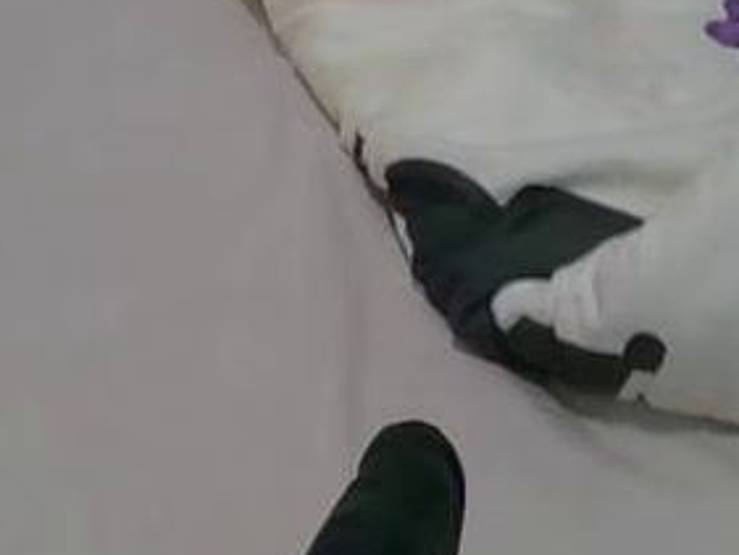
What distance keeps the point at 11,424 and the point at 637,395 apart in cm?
26.7

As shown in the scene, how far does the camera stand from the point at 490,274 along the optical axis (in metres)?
0.464

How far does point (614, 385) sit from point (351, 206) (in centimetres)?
19.2

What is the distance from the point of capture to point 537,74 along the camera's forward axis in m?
0.538

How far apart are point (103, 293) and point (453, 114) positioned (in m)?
0.189

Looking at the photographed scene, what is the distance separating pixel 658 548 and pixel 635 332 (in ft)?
0.276

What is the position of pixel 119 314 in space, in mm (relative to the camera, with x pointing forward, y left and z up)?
(531, 115, -18)

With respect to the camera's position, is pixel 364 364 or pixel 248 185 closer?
pixel 364 364

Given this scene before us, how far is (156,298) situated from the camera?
53.6 cm

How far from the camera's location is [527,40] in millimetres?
561

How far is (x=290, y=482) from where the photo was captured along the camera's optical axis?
1.464 feet

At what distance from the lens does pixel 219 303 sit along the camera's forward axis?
527 mm

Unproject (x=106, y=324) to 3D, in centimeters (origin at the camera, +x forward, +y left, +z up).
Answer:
(52.6, 12.0, -2.2)

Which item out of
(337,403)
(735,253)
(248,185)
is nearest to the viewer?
(735,253)

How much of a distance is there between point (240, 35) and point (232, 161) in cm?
12.9

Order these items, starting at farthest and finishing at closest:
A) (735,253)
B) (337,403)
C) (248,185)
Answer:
(248,185) > (337,403) > (735,253)

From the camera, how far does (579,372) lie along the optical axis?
1.422ft

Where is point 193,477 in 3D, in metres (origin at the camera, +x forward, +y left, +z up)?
(0.455, 0.070, -0.082)

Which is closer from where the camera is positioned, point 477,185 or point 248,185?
point 477,185

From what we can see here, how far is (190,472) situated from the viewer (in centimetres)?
45.8

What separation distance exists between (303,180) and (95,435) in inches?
7.10

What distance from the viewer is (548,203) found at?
48.4cm
